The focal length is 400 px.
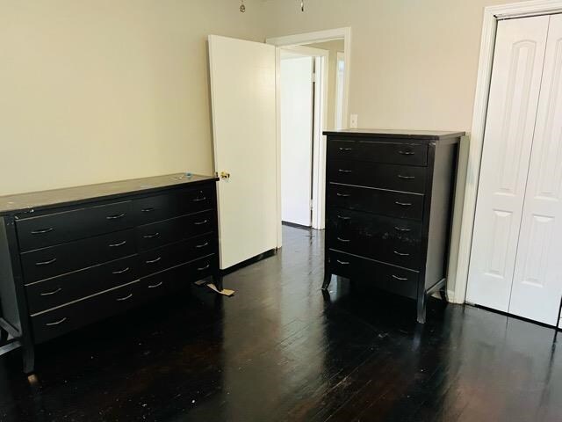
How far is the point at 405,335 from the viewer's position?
265 cm

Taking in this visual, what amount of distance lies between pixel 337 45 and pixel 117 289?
11.7 feet

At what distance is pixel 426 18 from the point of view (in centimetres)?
290

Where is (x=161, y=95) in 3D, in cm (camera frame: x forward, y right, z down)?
(312, -93, -89)

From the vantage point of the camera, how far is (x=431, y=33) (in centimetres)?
290

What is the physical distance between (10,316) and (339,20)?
316 cm

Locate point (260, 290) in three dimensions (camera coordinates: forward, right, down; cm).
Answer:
(333, -17, 66)

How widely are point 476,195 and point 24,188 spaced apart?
2996 millimetres

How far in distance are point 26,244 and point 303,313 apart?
181 centimetres

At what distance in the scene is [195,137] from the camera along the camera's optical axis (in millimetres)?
3445

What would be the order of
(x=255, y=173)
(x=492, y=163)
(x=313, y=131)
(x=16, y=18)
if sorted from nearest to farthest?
(x=16, y=18), (x=492, y=163), (x=255, y=173), (x=313, y=131)

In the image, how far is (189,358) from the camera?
2.40 metres

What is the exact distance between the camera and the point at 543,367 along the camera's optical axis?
7.59ft

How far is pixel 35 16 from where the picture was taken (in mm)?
2377

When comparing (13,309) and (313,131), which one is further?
(313,131)

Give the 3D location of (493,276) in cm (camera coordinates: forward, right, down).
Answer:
(293, 154, 48)

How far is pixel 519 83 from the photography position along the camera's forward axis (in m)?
2.62

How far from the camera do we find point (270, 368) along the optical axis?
230 centimetres

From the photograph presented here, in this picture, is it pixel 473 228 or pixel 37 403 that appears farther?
pixel 473 228

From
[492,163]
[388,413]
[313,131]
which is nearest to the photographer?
[388,413]

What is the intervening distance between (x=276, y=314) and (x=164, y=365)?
890 millimetres

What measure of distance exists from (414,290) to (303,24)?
98.0 inches

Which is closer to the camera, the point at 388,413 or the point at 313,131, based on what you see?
the point at 388,413
